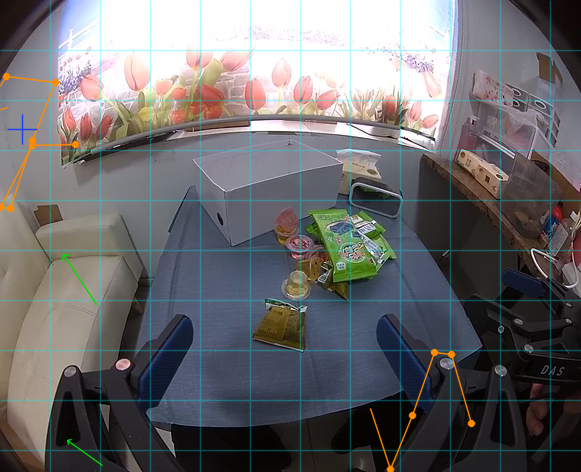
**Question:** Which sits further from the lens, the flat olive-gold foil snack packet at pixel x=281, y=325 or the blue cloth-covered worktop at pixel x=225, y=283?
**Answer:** I'd go with the blue cloth-covered worktop.

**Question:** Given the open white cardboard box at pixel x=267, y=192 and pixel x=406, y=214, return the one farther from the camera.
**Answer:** Pixel x=406, y=214 is further away.

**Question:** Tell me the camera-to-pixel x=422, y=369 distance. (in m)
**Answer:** It's 0.063 m away.

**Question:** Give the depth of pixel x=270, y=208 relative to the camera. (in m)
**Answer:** Pixel x=270, y=208 sits about 0.424 m away.

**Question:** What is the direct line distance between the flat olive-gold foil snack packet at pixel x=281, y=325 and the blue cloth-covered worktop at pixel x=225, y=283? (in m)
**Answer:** About 0.125 m.

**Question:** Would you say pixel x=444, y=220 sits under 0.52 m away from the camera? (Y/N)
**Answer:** N.

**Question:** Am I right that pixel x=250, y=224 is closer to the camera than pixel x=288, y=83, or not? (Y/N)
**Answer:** Y.

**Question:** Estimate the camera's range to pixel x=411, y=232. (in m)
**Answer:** Approximately 0.493 m.

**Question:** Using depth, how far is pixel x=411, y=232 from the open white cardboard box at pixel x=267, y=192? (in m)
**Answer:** Somewhere around 0.363 m.

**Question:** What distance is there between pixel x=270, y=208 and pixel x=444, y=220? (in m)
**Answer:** Around 1.031 m, point to point.

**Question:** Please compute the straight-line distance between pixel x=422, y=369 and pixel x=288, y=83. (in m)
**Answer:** Just about 0.703 m.

